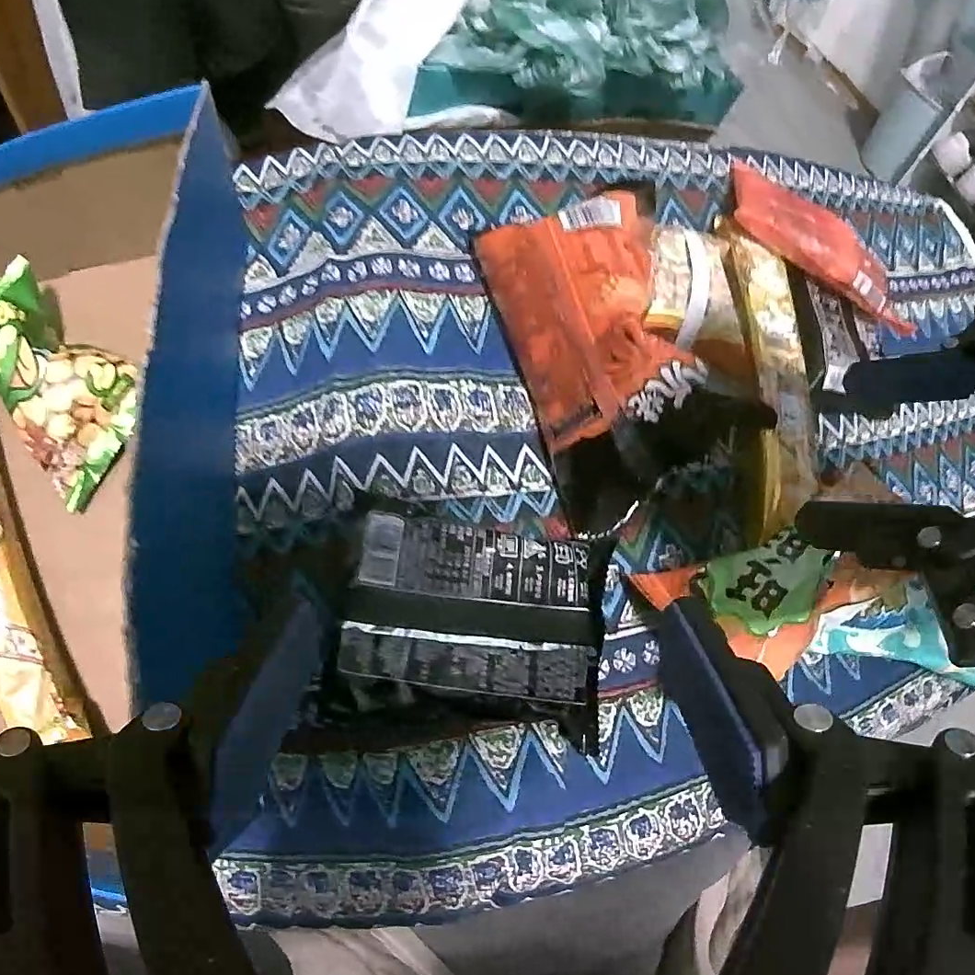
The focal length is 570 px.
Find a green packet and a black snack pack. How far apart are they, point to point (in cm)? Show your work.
Green packet: at (766, 587), depth ≈ 19.9 cm
Black snack pack: at (486, 620), depth ≈ 19.7 cm
Difference in the image plane ≈ 11.1 cm
Depth difference = 19.9 - 19.7 = 0.2 cm
Straight-line distance = sqrt(difference in the image plane^2 + depth difference^2) = sqrt(11.1^2 + 0.2^2) = 11.1 cm
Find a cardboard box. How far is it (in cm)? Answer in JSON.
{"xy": [118, 204], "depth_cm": 23.5}
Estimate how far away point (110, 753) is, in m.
0.059
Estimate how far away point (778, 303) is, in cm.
29.2
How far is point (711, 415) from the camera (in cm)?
21.8
